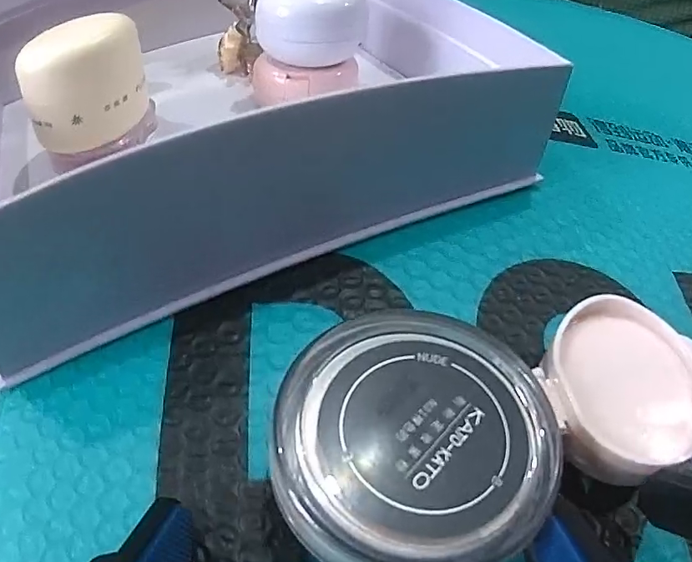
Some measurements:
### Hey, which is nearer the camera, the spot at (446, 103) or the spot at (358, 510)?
The spot at (358, 510).

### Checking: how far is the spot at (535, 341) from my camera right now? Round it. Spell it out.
Sixteen centimetres.

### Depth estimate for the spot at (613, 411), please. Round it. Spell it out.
Twelve centimetres.

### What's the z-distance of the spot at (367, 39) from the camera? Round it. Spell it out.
Twenty-eight centimetres.

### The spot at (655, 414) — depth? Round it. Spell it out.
Twelve centimetres.

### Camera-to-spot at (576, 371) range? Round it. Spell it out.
Thirteen centimetres.

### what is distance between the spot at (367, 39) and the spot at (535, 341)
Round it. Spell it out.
Twenty-one centimetres.

